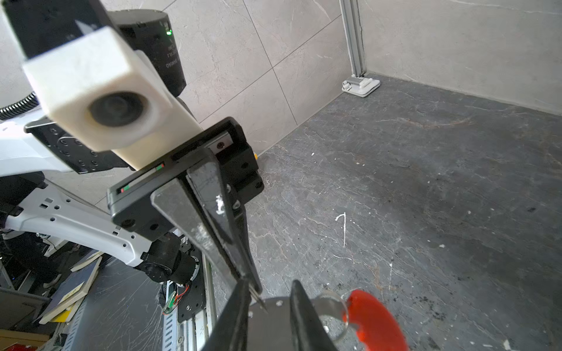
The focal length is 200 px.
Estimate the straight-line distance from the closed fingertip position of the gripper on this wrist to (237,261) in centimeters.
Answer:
2.3

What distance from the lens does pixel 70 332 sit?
59.2cm

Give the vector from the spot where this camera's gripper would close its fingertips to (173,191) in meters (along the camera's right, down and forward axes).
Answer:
(-0.057, -0.042, 0.026)

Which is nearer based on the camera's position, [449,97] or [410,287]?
[410,287]

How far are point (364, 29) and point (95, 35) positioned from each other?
2.545 ft

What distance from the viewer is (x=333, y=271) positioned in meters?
0.352

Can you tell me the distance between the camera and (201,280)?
0.473 meters

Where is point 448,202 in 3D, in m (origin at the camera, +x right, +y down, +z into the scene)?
(0.303, 0.042, 0.330)

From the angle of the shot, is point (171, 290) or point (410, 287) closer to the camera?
point (410, 287)

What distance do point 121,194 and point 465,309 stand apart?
39.8cm

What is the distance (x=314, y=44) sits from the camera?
2.099 feet

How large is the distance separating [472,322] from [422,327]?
5.5cm

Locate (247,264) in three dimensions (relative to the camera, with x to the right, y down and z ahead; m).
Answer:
(-0.012, 0.047, 0.111)

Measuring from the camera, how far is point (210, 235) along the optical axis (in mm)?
114

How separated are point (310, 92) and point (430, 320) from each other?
655 mm

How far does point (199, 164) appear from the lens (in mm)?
126

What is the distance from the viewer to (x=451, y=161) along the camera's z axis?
1.209ft

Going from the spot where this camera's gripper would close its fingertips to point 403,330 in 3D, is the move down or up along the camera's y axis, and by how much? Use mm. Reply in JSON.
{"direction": "down", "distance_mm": 146}

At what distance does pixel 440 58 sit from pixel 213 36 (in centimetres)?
57.4

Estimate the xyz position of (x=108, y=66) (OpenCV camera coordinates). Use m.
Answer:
(-0.051, -0.033, 0.064)

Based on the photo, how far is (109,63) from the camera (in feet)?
0.209

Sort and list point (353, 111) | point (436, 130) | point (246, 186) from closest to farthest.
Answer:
1. point (246, 186)
2. point (436, 130)
3. point (353, 111)

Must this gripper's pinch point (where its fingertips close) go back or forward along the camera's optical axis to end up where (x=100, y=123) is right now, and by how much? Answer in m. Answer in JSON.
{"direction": "back", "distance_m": 0.018}

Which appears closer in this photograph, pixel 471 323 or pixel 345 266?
pixel 471 323

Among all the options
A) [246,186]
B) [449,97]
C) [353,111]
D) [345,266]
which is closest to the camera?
[246,186]

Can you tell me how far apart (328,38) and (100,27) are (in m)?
0.739

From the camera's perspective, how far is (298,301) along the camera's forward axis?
74mm
